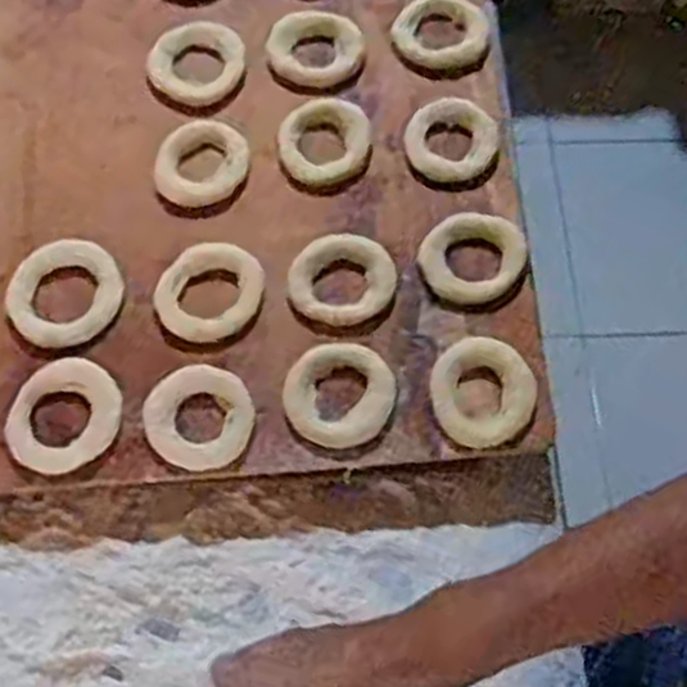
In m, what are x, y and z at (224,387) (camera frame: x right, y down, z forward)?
(-0.069, 0.025, 0.561)

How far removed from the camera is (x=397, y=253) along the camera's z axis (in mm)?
604

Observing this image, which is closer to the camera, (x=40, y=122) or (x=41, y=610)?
(x=41, y=610)

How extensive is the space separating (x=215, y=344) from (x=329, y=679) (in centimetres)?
23.2

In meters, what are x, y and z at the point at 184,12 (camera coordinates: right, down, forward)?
(-0.109, -0.228, 0.671)

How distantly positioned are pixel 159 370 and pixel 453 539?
197mm

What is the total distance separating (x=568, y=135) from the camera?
1725 mm

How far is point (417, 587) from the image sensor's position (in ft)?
1.807

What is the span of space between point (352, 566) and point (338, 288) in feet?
0.539

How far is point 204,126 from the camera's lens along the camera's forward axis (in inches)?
24.56

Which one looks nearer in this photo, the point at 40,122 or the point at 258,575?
the point at 258,575

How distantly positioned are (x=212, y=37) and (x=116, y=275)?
18.6cm

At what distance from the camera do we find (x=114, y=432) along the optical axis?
0.556m

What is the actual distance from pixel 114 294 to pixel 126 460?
0.102 metres

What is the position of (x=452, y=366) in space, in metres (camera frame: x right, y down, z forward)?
(0.064, 0.014, 0.567)

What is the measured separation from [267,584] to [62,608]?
114mm

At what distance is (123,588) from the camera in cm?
55.1

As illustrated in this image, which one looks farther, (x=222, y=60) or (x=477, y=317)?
(x=222, y=60)

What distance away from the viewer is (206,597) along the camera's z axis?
0.551 m

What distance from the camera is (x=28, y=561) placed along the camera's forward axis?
55.6 cm

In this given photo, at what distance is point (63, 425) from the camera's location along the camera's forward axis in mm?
553
